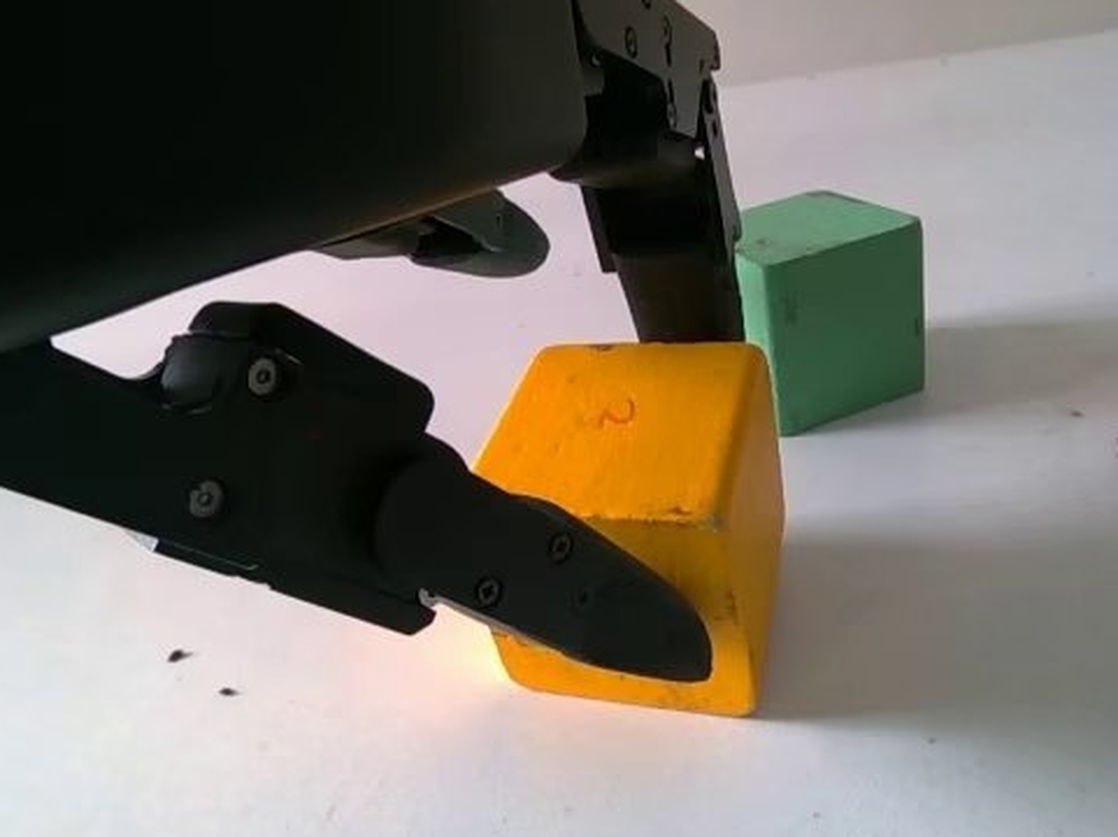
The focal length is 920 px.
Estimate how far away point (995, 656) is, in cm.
15.8
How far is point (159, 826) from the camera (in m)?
0.161
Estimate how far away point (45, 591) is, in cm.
23.5
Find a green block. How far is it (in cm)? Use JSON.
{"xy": [826, 261], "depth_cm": 20.9}
